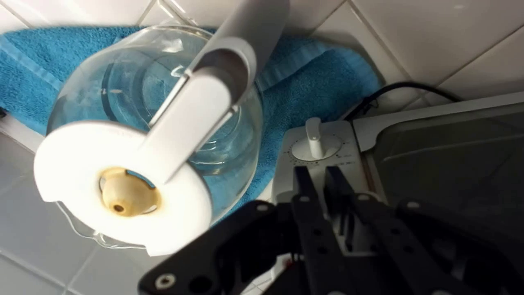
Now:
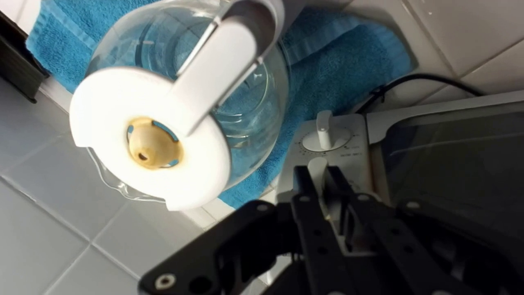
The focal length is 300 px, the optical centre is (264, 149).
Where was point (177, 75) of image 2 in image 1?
[150, 125]
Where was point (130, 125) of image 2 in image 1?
[102, 176]
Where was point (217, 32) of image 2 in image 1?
[189, 84]
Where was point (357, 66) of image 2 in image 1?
[328, 87]
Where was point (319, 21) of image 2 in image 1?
[288, 47]
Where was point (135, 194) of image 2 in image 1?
[113, 242]
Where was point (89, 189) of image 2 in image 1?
[60, 230]
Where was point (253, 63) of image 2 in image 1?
[228, 111]
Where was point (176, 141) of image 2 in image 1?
[152, 187]
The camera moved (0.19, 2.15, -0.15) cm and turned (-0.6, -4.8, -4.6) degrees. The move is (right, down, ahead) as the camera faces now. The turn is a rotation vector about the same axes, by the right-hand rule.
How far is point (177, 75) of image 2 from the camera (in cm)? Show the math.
Match in image 1: (150, 125)
Lens distortion: small
Without the rotation = (150, 125) rotated by (0.6, 4.8, 4.6) degrees = (180, 115)
Shift in y = 115 - 75 = 40 px
Pixels from centre = 115 - 149 = -34 px
Depth = (focal length * move down - pixels from centre * move ahead) / shift = (300 * 2.15 - (-34) * (-0.15)) / 40 = (645 - 5.1) / 40 = 639.9 / 40 = 16.0 cm
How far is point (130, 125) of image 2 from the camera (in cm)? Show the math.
Match in image 1: (102, 176)
Lens distortion: small
Without the rotation = (102, 176) rotated by (0.6, 4.8, 4.6) degrees = (132, 160)
Shift in y = 160 - 125 = 35 px
Pixels from centre = 160 - 149 = 11 px
Depth = (focal length * move down - pixels from centre * move ahead) / shift = (300 * 2.15 - 11 * (-0.15)) / 35 = (645 - (-1.65)) / 35 = 646.65 / 35 = 18.5 cm
